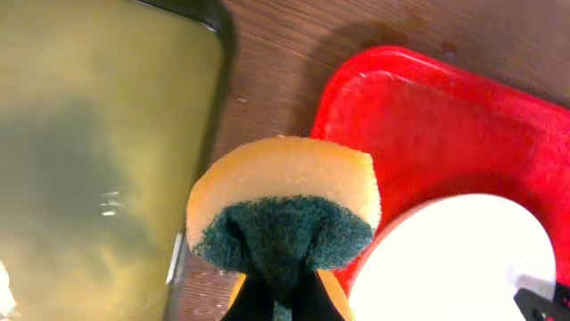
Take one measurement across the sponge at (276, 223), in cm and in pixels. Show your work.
Actual size ≈ 4.0 cm
Opposite edges: (246, 274), (325, 142)
Apparent size = sqrt((325 - 246)^2 + (274 - 142)^2) = 154 px
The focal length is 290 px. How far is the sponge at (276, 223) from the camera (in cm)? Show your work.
Distance = focal length * actual size / apparent size = 290 * 4.0 / 154 = 7.5 cm
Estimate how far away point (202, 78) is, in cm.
18.5
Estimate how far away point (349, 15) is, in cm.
19.9
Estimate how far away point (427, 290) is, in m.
0.240
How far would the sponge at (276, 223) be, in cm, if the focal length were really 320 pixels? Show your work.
Distance = focal length * actual size / apparent size = 320 * 4.0 / 154 = 8.3 cm
